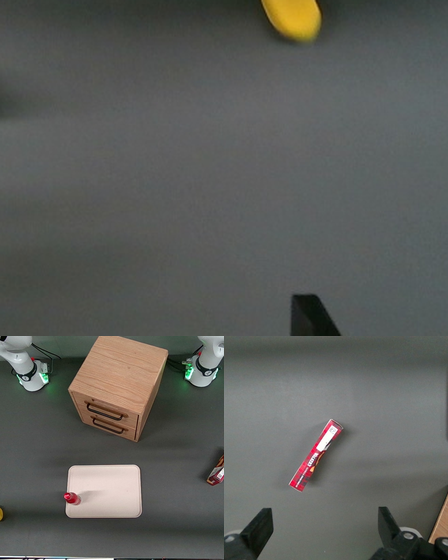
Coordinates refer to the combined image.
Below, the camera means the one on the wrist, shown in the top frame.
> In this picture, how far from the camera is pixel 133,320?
59.9 cm.
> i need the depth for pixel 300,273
61.2 cm.
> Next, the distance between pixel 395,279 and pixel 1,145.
46.4 cm.
